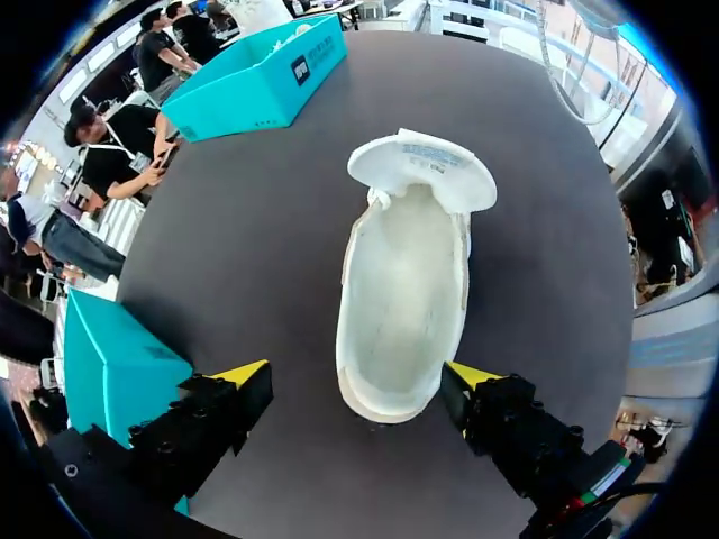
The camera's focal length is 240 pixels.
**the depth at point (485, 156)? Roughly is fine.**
Roughly 0.28 m from the viewpoint.

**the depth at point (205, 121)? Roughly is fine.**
Roughly 0.33 m from the viewpoint.

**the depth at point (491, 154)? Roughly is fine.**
Roughly 0.28 m from the viewpoint.

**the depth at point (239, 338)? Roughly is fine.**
Roughly 0.25 m from the viewpoint.

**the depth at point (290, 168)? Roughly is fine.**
Roughly 0.31 m from the viewpoint.

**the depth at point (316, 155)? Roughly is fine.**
Roughly 0.31 m from the viewpoint.

